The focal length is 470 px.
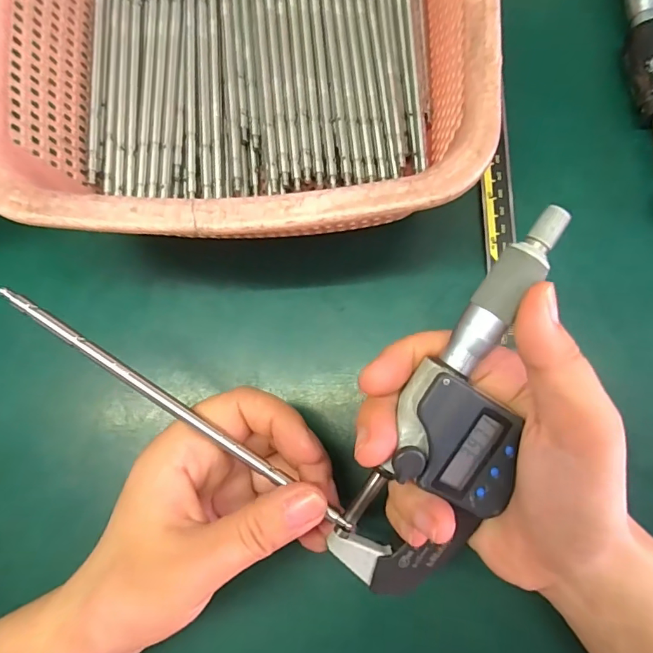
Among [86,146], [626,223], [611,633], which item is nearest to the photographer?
[611,633]

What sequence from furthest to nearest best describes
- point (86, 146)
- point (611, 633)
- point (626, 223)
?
point (86, 146) → point (626, 223) → point (611, 633)

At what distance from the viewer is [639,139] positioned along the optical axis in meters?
0.248

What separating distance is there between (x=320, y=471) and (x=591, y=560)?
0.104 meters

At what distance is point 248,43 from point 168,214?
14.1cm

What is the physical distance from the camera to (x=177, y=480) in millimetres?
183

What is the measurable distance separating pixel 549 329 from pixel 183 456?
0.143m

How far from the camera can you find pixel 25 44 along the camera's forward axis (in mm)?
243

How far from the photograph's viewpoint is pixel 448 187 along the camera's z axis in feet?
0.598

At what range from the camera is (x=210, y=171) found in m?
0.264

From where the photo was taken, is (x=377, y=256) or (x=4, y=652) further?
(x=377, y=256)

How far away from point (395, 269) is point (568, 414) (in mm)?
134

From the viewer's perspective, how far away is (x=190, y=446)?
186 mm

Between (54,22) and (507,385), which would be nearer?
(507,385)

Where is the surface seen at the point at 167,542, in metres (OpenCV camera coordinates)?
(-0.055, 0.077, 0.168)

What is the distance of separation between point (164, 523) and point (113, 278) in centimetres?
14.7

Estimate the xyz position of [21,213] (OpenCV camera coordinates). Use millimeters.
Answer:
(-117, -43, 203)

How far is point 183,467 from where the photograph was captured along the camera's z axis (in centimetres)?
18.4

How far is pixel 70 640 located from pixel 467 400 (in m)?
0.162

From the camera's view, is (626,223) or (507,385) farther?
(626,223)

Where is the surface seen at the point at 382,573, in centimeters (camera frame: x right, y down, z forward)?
(2.4, 10.1, 18.2)

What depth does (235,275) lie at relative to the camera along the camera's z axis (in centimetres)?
26.3

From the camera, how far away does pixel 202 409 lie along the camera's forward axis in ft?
0.636
